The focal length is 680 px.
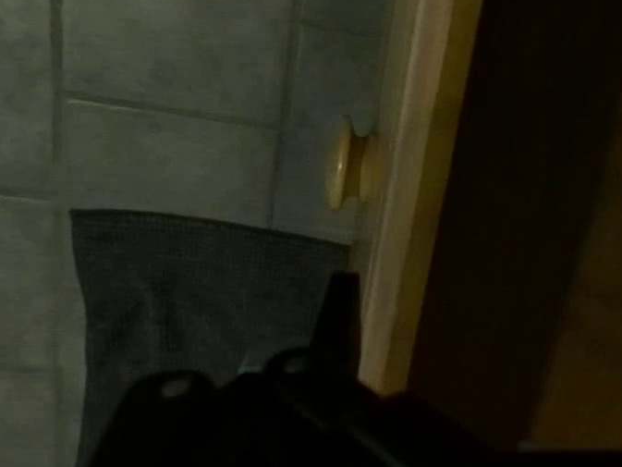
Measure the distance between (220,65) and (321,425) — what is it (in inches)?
37.38

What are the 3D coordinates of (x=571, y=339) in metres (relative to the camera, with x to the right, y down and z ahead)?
(0.173, 0.071, 0.434)

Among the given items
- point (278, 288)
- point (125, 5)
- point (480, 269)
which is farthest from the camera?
point (278, 288)

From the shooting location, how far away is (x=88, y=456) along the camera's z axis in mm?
1303

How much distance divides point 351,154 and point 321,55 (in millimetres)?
718

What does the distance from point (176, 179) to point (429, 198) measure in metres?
0.874

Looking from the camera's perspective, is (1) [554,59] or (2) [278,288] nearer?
(1) [554,59]

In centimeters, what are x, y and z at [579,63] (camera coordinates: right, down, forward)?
(14.9, -9.5, 35.8)

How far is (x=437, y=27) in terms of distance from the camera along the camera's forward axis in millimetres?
225

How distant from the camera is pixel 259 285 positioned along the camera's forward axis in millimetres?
1131

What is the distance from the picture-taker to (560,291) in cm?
42.0

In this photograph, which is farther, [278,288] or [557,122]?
[278,288]

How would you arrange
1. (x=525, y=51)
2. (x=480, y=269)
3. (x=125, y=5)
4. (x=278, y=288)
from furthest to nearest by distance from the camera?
(x=278, y=288)
(x=125, y=5)
(x=480, y=269)
(x=525, y=51)

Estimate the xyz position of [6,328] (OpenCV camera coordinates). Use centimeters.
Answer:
(-48.9, 15.4, 120.6)

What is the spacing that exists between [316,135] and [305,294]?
26.5 cm

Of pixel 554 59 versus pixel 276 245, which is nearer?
pixel 554 59

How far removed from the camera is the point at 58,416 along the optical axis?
1.275 m

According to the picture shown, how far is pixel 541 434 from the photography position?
466 mm

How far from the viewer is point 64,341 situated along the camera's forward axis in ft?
3.973

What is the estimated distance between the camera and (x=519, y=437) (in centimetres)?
47.0

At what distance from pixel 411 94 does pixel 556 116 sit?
16.6 centimetres

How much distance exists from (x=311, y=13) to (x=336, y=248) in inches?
14.26

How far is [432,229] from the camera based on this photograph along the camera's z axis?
0.818 ft
